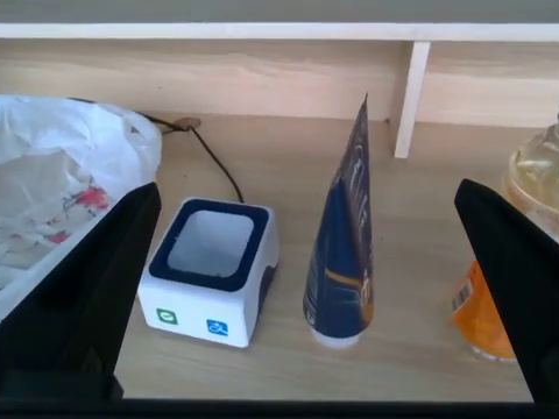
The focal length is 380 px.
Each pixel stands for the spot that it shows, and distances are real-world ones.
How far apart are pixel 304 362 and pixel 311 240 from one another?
5.45 inches

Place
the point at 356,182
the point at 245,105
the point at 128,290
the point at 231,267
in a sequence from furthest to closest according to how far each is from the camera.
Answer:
the point at 245,105, the point at 231,267, the point at 356,182, the point at 128,290

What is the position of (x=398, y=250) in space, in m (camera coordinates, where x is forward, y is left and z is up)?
(0.401, -0.125, -0.044)

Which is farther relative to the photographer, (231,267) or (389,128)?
(389,128)

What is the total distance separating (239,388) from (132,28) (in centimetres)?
43.1

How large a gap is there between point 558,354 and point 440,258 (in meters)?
0.331

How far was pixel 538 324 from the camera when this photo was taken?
8.5 centimetres

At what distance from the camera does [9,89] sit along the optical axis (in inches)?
27.38

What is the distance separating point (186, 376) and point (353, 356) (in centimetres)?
13.9

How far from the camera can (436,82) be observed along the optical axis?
1.788 feet

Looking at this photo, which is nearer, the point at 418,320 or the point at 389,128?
the point at 418,320

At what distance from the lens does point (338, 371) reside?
31.1cm

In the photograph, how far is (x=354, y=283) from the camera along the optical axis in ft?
0.803

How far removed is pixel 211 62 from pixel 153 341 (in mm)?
424

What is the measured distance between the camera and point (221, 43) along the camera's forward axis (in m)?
0.566

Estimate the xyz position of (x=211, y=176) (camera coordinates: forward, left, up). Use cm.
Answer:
(52.0, 9.3, 4.4)

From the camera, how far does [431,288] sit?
0.365 m

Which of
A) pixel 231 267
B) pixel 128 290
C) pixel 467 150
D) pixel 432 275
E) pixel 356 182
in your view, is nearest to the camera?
pixel 128 290

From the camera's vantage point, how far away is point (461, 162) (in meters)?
0.508

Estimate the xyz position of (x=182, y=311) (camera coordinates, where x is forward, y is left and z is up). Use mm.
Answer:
(312, 79, -83)

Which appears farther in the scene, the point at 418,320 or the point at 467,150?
the point at 467,150

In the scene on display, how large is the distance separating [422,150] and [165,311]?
397 mm

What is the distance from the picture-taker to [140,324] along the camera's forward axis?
0.353 metres
